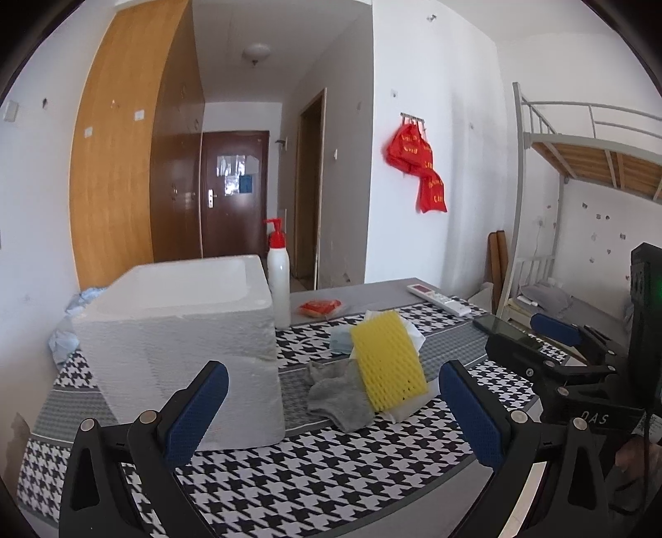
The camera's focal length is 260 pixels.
How much more remote from the camera is the spot at pixel (424, 427) than the spot at pixel (143, 396)? Use cm. Format: JSON
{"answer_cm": 10}
Tell me whether the spot at pixel (326, 207) is closer to the camera than the spot at pixel (363, 115). Format: JSON
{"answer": false}
How distant is the spot at pixel (448, 176) from the spot at pixel (352, 280)? Use cm. Format: JSON
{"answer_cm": 106}
